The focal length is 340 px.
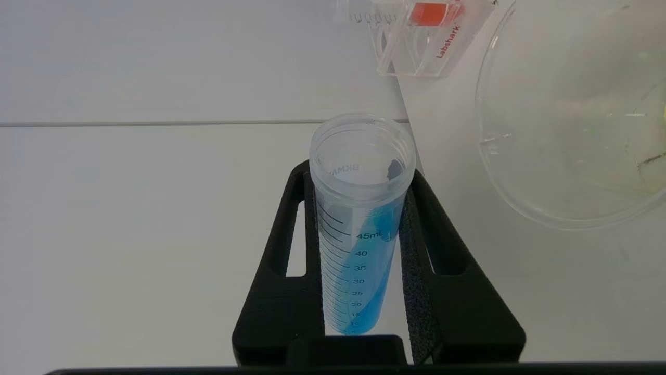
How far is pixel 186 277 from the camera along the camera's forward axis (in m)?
0.325

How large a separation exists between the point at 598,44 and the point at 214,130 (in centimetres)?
36.4

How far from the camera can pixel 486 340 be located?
63 mm

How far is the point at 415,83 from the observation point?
0.430m

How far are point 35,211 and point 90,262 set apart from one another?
0.081m

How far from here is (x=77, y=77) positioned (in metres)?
0.398

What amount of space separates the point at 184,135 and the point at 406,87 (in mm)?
292

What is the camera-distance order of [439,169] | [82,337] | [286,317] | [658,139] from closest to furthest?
[286,317], [658,139], [82,337], [439,169]

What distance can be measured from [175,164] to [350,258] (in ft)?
1.039

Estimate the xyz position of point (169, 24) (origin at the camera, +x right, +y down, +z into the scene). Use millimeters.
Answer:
(-219, -219, 455)

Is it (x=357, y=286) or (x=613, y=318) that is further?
(x=613, y=318)

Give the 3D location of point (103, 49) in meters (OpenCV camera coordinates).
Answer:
(-0.286, -0.172, 0.420)

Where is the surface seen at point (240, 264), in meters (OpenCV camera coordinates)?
(-0.090, 0.080, 0.338)

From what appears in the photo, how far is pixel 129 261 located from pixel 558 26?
1.339 ft

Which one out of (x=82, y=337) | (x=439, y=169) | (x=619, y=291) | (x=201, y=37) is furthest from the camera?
(x=201, y=37)

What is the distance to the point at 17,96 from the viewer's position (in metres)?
0.376

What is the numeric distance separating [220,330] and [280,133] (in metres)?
0.229

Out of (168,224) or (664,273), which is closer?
(664,273)

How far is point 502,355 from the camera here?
64 millimetres

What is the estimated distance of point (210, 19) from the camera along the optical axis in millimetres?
472

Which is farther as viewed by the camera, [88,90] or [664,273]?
[88,90]

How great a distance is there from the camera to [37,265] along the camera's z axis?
31.0 centimetres

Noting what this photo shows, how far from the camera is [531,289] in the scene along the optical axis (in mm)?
265
